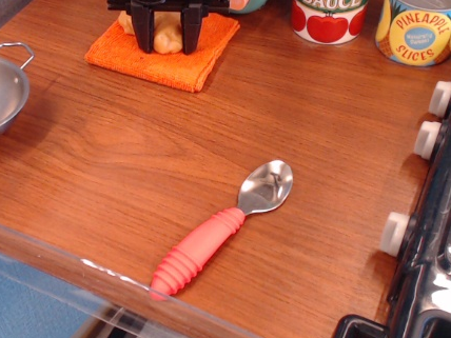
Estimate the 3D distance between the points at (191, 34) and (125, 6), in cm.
5.8
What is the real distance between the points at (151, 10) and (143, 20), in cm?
1.0
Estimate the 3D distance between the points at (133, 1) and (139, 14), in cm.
1.1
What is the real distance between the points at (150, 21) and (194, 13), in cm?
4.3
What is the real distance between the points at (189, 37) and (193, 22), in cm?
1.6
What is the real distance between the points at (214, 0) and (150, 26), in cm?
5.9
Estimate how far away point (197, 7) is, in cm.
51.5
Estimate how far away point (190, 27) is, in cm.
52.8
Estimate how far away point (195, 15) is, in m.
0.520
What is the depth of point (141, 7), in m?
0.517
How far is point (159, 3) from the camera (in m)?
0.524
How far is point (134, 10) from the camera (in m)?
0.519
